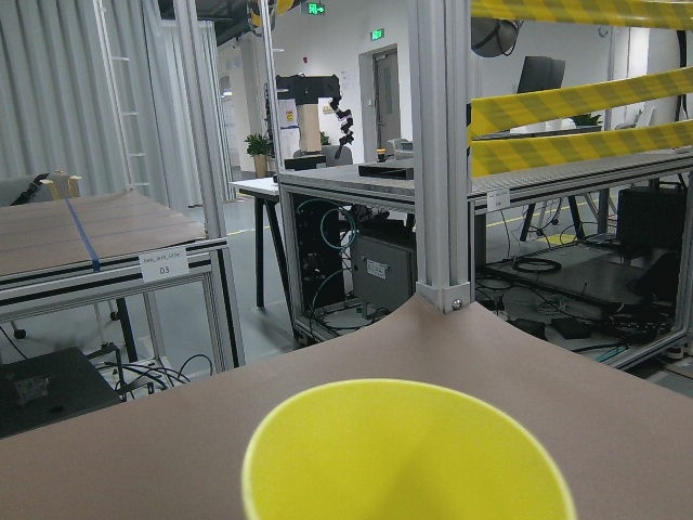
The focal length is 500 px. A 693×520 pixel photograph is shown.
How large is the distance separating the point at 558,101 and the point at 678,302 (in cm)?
110.4

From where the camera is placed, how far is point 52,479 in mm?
259

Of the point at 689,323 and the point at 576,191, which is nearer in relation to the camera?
the point at 576,191

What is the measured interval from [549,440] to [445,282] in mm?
170

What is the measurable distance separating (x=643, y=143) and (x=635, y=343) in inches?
29.92

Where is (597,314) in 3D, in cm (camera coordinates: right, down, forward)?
(108.9, 22.9, 218.5)

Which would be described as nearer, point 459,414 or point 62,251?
point 459,414

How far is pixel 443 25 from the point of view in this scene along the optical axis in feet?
1.176

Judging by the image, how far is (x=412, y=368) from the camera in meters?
0.336

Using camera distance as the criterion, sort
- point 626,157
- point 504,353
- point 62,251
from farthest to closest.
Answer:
1. point 626,157
2. point 62,251
3. point 504,353

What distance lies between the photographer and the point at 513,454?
0.554ft

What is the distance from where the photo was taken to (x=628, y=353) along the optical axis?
183.2cm

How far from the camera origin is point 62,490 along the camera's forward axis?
0.825ft

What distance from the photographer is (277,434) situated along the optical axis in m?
0.176

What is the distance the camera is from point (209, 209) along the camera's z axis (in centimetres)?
92.7

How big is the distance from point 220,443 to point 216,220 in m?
0.702

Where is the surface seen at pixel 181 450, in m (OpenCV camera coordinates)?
(-0.090, 0.103, 0.274)

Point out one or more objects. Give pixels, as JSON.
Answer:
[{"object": "yellow cup", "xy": [406, 455]}]
